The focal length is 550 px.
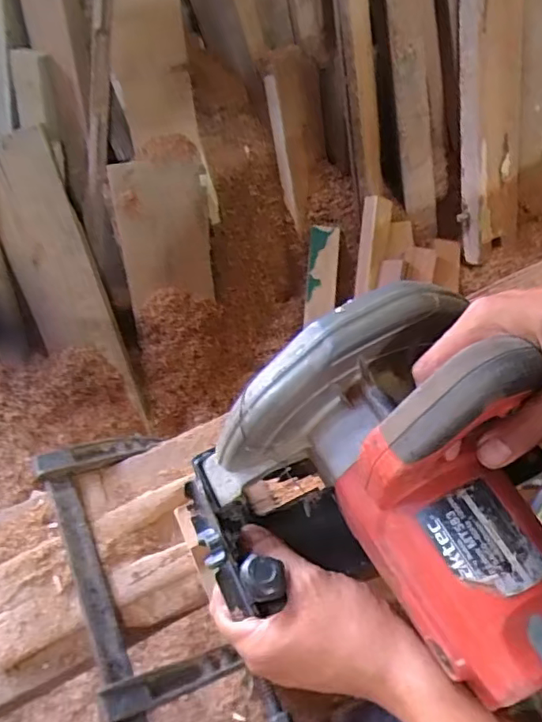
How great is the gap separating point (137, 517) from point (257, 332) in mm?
813

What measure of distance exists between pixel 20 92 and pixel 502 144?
1051mm

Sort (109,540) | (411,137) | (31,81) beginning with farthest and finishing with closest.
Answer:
(411,137), (31,81), (109,540)

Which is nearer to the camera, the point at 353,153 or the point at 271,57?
the point at 271,57

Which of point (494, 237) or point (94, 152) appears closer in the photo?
point (94, 152)

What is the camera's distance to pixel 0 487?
4.358 ft

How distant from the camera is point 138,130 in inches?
48.33

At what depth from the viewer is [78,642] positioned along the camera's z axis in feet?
1.868

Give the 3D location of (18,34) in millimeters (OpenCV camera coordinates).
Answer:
(-530, -685, 1162)

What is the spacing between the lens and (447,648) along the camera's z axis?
299 millimetres

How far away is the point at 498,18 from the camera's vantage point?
117.2cm

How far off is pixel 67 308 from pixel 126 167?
342 millimetres

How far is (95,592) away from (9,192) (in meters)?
0.950

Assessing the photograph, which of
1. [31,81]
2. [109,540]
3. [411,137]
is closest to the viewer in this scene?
[109,540]

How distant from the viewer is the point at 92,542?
0.615m

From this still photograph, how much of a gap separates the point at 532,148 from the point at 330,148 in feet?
1.593

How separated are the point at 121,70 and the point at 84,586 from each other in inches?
40.94

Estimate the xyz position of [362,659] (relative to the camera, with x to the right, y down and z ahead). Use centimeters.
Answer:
(5.2, 17.0, 31.6)

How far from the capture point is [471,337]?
0.994 feet

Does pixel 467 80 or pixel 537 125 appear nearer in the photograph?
pixel 467 80

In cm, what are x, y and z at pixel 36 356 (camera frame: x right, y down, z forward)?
(-56.9, -1.1, 134.6)

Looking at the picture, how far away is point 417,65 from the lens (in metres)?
1.230

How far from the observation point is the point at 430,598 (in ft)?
0.997
